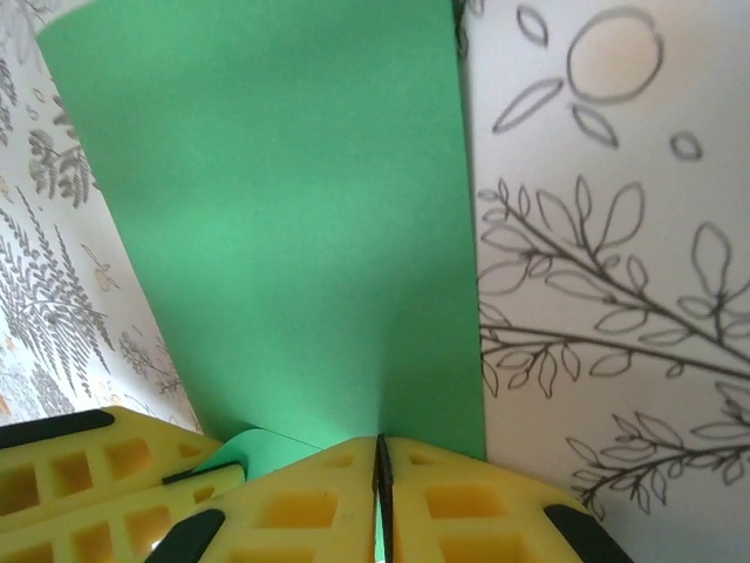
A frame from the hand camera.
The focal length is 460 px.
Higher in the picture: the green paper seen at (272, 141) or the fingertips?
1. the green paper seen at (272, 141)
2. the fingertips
1. the green paper seen at (272, 141)
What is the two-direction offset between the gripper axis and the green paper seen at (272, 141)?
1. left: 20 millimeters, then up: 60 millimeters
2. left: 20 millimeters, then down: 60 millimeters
1. left: 20 millimeters, then up: 60 millimeters
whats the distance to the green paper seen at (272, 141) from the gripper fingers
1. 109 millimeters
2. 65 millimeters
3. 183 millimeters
2. 65 millimeters
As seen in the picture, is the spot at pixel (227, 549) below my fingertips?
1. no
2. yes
2. yes
